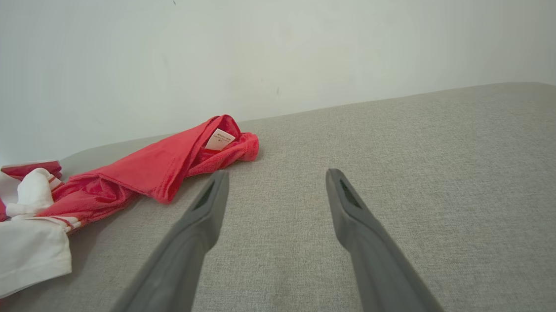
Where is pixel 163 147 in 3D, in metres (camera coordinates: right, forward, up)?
(-0.139, 0.300, 0.010)

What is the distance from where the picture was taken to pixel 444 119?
30.3 centimetres

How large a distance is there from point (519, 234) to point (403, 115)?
0.21m

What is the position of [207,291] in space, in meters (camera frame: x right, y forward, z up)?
(-0.055, 0.183, -0.106)

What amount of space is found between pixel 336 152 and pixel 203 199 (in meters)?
0.22

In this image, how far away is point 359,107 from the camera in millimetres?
405

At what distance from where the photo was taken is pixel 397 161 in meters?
0.25

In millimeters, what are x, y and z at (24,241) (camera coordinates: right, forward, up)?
(-231, 212, -77)

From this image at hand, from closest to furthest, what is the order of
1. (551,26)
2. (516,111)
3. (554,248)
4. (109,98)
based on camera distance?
(554,248) → (516,111) → (551,26) → (109,98)

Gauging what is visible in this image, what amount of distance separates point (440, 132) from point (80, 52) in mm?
864

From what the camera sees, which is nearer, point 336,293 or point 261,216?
point 336,293

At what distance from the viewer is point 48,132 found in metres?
0.83

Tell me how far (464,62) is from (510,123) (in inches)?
13.25

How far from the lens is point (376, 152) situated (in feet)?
0.89

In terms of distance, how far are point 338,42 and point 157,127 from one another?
0.56 m

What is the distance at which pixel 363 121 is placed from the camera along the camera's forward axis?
1.133ft

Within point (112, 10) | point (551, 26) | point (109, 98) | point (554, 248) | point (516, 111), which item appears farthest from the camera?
point (109, 98)

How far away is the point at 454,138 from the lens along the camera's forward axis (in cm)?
26.1

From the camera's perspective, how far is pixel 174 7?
577mm

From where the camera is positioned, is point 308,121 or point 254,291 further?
point 308,121

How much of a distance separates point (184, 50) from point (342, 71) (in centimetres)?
39.0

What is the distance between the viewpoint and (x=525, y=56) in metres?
0.49

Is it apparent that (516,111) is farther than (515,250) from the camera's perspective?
Yes
